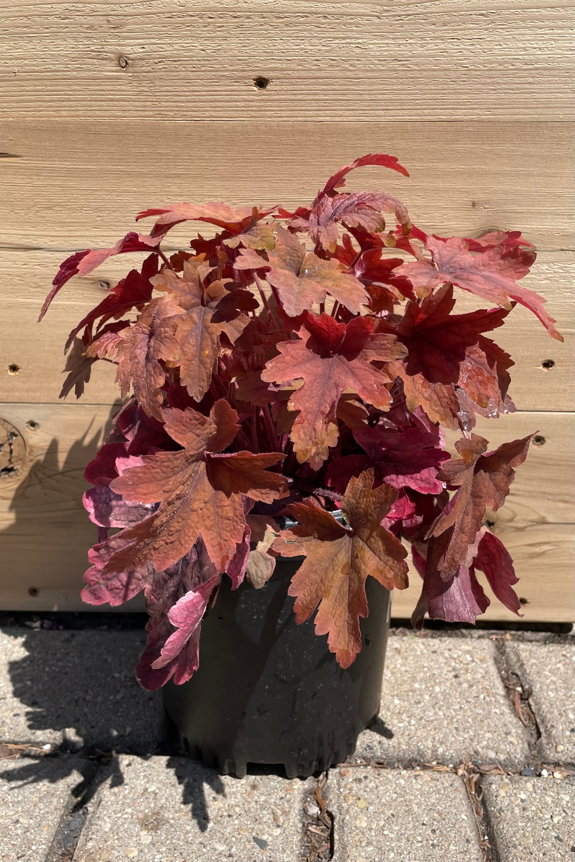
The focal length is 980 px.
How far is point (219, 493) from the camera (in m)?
0.637
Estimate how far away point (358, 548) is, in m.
0.658
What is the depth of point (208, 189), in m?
0.904
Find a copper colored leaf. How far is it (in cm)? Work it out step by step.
Pixel: (342, 561)
Edge pixels: (339, 663), (365, 471)
Apparent size = √((365 − 339)² + (663 − 471)²) = 194 px
True size ≈ 12.9 cm
Distance from the camera = focal length × true size ÷ apparent size = 980 × 12.9 ÷ 194 = 65.2 cm
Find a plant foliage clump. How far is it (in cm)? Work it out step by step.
Pixel: (299, 413)
Edge pixels: (114, 602), (497, 232)
Apparent size = √((497 − 114)² + (602 − 232)²) = 533 px
True size ≈ 36.9 cm
Distance from the camera = focal length × true size ÷ apparent size = 980 × 36.9 ÷ 533 = 67.8 cm
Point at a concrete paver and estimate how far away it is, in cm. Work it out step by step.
Pixel: (443, 706)
Edge pixels: (383, 692), (522, 727)
Apparent size = √((522 − 383)² + (727 − 692)²) = 143 px
True size ≈ 13.7 cm
Distance from the camera = focal length × true size ÷ apparent size = 980 × 13.7 ÷ 143 = 93.9 cm
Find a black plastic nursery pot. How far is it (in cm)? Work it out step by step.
Pixel: (277, 682)
Edge pixels: (178, 728), (387, 632)
Apparent size = √((387 − 178)² + (728 − 632)²) = 230 px
True size ≈ 18.9 cm
Distance from the camera = focal length × true size ÷ apparent size = 980 × 18.9 ÷ 230 = 80.5 cm
